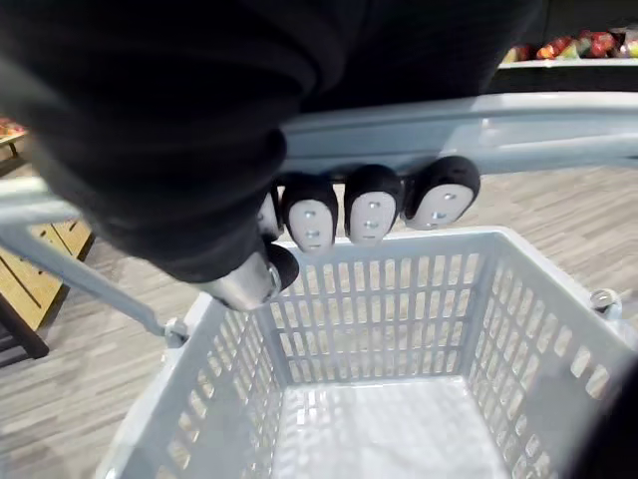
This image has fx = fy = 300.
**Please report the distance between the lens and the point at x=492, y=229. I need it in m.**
Around 0.266 m.

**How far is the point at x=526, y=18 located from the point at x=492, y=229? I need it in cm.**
Around 23.6 cm.

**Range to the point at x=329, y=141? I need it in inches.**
Around 3.0 in.

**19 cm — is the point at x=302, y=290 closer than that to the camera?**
No.

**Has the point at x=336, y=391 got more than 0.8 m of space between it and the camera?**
No.

